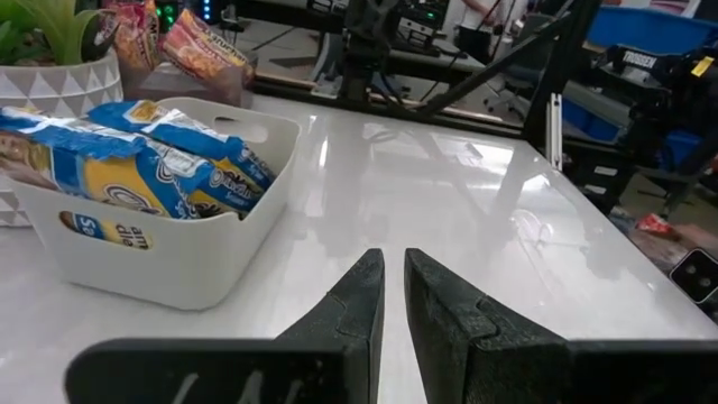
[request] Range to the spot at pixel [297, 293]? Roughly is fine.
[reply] 282 mm
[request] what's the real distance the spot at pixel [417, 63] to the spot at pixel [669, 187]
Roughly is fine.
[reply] 2440 mm
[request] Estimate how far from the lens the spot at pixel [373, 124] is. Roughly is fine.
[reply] 660 mm
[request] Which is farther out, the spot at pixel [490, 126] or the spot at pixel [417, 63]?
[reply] The spot at pixel [417, 63]
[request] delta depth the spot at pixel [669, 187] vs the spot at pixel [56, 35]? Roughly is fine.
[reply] 2219 mm
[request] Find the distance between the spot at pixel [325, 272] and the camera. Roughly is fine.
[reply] 309 mm
